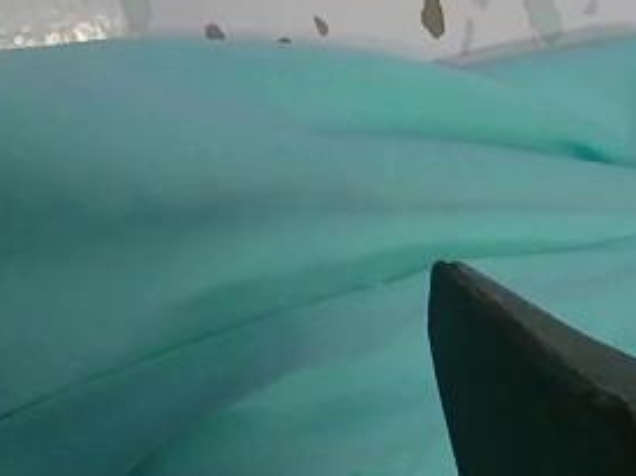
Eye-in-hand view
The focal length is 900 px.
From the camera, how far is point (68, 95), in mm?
159 millimetres
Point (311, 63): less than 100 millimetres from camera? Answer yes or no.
no
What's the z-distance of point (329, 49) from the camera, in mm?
203 millimetres
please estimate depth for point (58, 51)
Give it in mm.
160 millimetres
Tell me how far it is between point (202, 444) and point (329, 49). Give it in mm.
90 millimetres
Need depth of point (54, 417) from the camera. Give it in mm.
161 millimetres
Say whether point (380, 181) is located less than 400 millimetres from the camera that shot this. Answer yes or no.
yes
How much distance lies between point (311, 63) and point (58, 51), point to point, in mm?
60 millimetres
